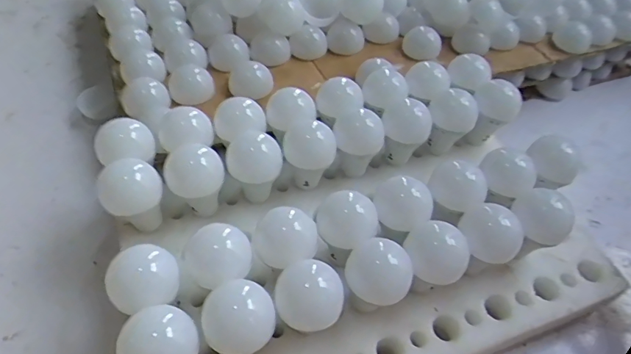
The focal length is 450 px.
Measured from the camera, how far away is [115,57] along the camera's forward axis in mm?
720

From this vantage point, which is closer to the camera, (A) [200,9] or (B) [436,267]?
(B) [436,267]

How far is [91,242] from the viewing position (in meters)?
0.612

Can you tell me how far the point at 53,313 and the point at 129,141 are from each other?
229 mm

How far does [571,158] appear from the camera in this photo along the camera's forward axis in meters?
0.568

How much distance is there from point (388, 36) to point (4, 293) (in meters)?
0.709

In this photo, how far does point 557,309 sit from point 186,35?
655 mm

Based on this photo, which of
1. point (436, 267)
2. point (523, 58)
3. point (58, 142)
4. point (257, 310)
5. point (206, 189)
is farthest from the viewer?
point (523, 58)

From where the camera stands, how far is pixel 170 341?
0.385m

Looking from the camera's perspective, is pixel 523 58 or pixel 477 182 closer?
pixel 477 182

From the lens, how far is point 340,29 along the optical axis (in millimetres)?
770

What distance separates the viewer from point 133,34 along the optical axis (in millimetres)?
725

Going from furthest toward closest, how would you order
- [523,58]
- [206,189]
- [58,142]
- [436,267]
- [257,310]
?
[523,58] → [58,142] → [206,189] → [436,267] → [257,310]

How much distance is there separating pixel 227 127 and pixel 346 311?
0.265 m

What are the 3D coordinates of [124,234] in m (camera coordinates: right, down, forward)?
(-0.230, 0.070, 0.543)

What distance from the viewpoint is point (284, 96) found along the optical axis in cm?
59.3

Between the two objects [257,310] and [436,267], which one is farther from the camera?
[436,267]

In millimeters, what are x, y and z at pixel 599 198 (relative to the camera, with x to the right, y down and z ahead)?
(474, 36, 753)

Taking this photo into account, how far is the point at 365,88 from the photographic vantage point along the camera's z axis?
2.146 feet

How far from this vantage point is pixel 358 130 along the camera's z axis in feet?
1.880

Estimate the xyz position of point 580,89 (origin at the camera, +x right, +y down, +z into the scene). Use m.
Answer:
(0.566, -0.188, 0.963)

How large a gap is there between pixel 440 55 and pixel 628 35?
0.431 m

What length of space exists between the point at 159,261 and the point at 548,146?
0.481 meters
